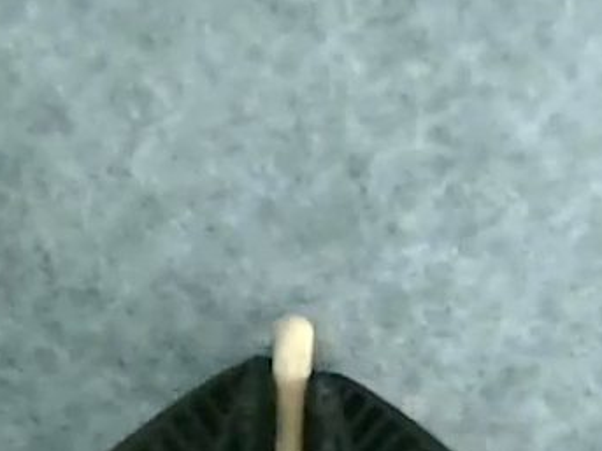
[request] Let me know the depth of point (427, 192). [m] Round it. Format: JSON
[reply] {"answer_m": 0.11}
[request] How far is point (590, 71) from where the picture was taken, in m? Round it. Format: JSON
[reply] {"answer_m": 0.10}
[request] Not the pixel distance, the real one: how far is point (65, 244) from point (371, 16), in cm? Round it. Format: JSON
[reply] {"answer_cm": 5}
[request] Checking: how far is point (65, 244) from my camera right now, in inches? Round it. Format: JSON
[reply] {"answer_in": 5}
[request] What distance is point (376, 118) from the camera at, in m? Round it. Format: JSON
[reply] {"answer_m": 0.10}
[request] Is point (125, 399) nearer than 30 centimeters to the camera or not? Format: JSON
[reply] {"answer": true}
